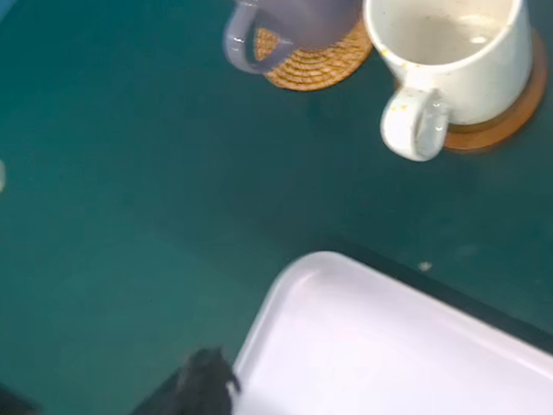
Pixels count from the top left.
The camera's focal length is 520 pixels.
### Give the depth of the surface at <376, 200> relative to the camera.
36.6 centimetres.

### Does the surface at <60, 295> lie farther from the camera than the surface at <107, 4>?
Nope.

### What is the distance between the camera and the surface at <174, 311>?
42.4 centimetres.

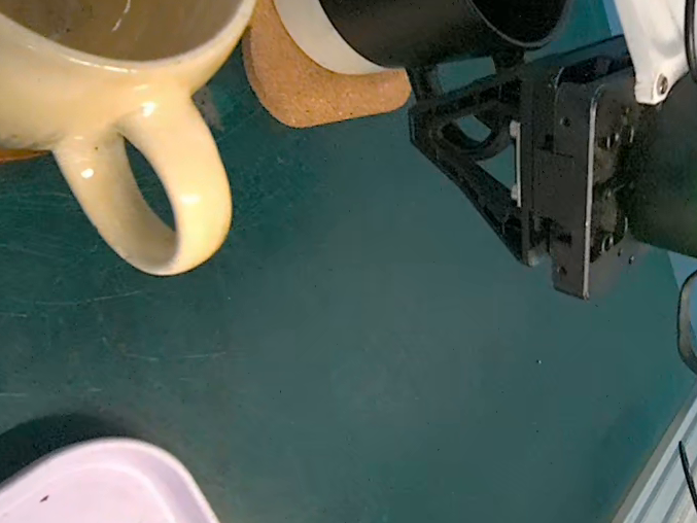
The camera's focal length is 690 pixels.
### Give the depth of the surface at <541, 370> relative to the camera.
41.2 centimetres.

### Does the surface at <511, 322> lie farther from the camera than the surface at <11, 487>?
Yep.

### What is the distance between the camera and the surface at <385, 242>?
34.1 centimetres.

